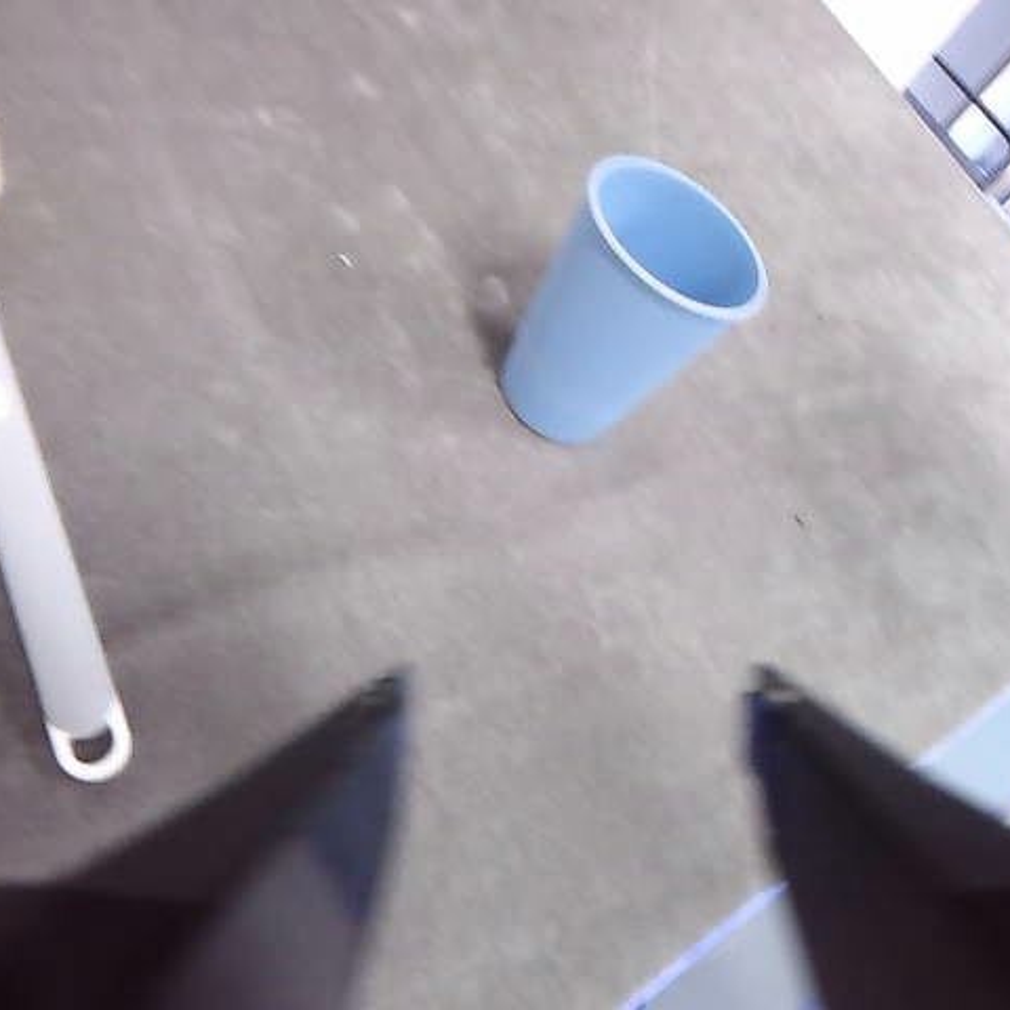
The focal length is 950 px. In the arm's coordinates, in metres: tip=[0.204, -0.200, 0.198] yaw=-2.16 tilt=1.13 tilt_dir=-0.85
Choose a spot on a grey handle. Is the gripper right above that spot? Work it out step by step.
Grey handle: at (78, 695)
Spot straight below the gripper: (247, 1005)
Offset right in the picture ≈ -0.065 m
Offset up in the picture ≈ 0.071 m
Picture right, in the arm's axes = (cos(yaw), sin(yaw)) = (cos(-2.16), sin(-2.16)) = (-0.556, -0.831)
Picture up, in the arm's axes = (-sin(yaw), cos(yaw)) = (0.831, -0.556)
Move = offset right * picture right + offset up * picture up = -0.065 * (-0.556, -0.831) + 0.071 * (0.831, -0.556) = (0.095, 0.015) m
Goal = tip + move = (0.204, -0.200) + (0.095, 0.015) = (0.299, -0.185) m
Length of the move = sqrt(0.095^2 + 0.015^2) = 0.096 m
Lined up (within 0.02 m)? 0.096 >= 0.02, so no
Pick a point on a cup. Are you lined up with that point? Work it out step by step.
Cup: at (583, 377)
Spot straight below the gripper: (247, 1005)
Offset right in the picture ≈ 0.074 m
Offset up in the picture ≈ 0.231 m
Picture right, in the arm's axes = (cos(yaw), sin(yaw)) = (cos(-2.16), sin(-2.16)) = (-0.556, -0.831)
Picture up, in the arm's axes = (-sin(yaw), cos(yaw)) = (0.831, -0.556)
Move = offset right * picture right + offset up * picture up = 0.074 * (-0.556, -0.831) + 0.231 * (0.831, -0.556) = (0.151, -0.190) m
Goal = tip + move = (0.204, -0.200) + (0.151, -0.190) = (0.355, -0.390) m
Length of the move = sqrt(0.151^2 + (-0.190)^2) = 0.243 m
Lined up (within 0.02 m)? 0.243 >= 0.02, so no
